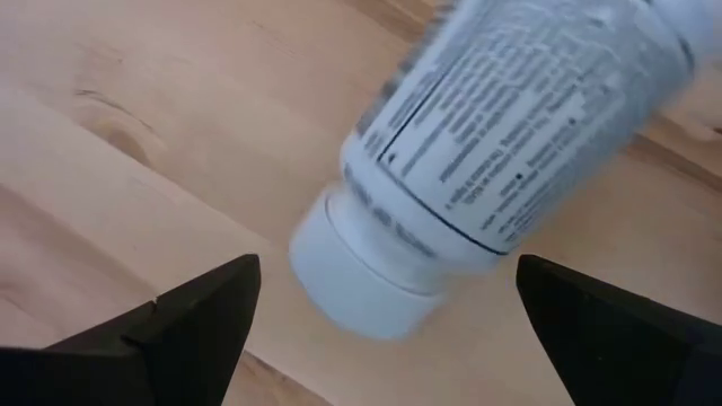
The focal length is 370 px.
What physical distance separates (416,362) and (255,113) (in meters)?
0.107

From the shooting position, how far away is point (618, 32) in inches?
2.50

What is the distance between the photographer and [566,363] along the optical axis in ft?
0.281

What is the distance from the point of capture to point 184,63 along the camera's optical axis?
0.129 m

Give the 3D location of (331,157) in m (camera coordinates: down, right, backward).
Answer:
(-0.016, -0.009, -0.125)

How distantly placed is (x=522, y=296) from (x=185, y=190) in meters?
0.122

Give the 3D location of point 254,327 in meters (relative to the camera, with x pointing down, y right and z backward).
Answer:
(0.048, -0.041, -0.143)

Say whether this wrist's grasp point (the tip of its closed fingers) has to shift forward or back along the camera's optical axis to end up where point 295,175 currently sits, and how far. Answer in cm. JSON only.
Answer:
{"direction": "forward", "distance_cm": 2.0}

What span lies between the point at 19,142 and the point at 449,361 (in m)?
0.190

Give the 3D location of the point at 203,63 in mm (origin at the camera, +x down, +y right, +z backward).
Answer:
(-50, -54, -127)

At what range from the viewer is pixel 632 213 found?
11.2cm

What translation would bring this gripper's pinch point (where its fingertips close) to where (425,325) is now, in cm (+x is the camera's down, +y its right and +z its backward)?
(2.4, 1.4, -2.1)

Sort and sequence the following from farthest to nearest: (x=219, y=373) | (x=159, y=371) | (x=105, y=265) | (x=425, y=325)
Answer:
(x=105, y=265) → (x=425, y=325) → (x=219, y=373) → (x=159, y=371)

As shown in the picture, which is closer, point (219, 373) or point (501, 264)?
point (219, 373)

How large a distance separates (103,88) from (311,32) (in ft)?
0.274

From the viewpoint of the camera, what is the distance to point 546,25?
66 mm

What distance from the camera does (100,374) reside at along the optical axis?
50 mm

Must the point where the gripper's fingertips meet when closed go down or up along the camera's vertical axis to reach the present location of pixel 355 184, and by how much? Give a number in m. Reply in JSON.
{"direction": "up", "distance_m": 0.023}

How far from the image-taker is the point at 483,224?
0.077 metres

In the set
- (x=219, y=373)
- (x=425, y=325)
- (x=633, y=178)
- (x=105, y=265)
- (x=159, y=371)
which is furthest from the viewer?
(x=105, y=265)

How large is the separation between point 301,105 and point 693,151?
0.120 meters

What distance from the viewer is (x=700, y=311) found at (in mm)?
113

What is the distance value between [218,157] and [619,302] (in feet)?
0.411

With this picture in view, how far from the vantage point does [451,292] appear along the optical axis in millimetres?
126

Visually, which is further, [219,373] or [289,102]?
[289,102]

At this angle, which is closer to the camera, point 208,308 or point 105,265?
point 208,308

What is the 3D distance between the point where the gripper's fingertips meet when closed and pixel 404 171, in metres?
0.041
